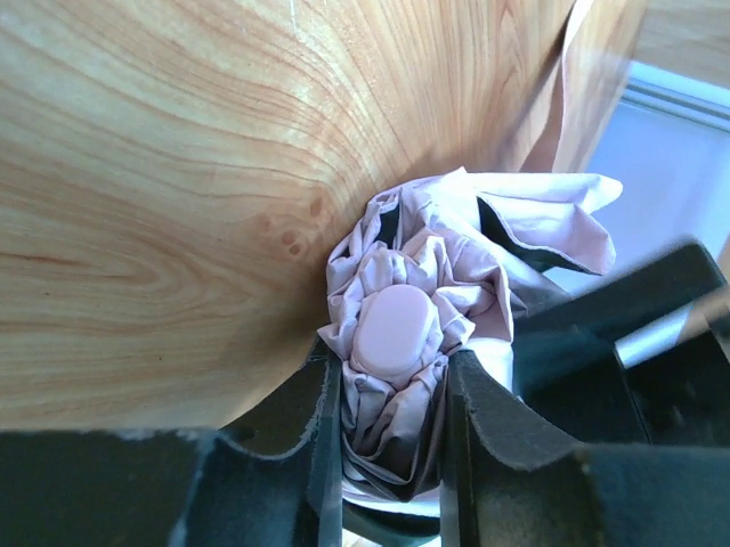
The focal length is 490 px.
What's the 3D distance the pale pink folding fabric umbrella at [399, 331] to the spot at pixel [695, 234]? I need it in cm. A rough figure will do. ~81 centimeters
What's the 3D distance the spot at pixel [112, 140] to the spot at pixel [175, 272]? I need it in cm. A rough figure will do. ~3 centimeters
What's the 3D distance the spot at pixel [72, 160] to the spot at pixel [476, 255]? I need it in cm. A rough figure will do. ~10 centimeters
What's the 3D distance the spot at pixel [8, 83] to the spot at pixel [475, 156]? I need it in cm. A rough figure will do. ~19 centimeters
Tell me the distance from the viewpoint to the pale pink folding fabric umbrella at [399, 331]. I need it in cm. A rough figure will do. ~12 centimeters
